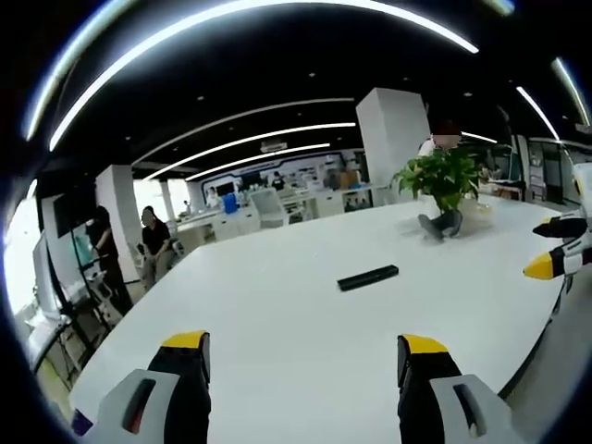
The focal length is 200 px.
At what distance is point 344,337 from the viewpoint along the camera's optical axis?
282mm

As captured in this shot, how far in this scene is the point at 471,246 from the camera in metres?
0.431

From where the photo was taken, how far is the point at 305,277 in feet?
1.671

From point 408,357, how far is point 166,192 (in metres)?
5.359

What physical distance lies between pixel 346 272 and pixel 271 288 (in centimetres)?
19.7

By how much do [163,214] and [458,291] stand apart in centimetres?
517.8

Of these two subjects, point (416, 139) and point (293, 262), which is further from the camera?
point (416, 139)

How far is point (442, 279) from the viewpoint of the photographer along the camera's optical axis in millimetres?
346

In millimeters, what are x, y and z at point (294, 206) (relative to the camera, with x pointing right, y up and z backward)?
(-174, 464, -2994)

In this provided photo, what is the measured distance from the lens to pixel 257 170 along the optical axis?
4490 mm

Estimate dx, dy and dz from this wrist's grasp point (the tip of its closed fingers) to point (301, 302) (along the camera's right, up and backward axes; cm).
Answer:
(-0.8, -8.9, -28.0)

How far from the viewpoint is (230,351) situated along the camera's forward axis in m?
0.283

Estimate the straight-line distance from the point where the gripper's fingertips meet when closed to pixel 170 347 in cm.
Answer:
8.6

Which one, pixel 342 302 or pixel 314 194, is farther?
pixel 314 194

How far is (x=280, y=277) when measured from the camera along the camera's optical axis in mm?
537

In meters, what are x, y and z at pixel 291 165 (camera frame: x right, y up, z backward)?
(-0.342, 1.741, -4.526)

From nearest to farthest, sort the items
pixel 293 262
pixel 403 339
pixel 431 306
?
pixel 403 339 → pixel 431 306 → pixel 293 262

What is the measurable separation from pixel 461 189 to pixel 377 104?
9.384 ft

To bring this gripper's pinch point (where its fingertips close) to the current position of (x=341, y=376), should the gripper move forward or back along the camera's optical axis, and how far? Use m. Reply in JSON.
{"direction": "forward", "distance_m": 0.086}

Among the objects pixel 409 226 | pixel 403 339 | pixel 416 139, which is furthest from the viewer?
pixel 416 139

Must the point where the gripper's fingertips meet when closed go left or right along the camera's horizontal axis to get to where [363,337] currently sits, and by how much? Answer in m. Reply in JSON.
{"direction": "right", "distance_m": 0.093}

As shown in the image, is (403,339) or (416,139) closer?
(403,339)

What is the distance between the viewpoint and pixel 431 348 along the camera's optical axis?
0.074 m

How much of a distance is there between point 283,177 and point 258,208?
249.1 centimetres

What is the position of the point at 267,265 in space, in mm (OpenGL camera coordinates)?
(-127, -94, -641)

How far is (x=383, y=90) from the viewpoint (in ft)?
7.659

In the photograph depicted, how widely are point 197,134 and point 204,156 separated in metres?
1.178
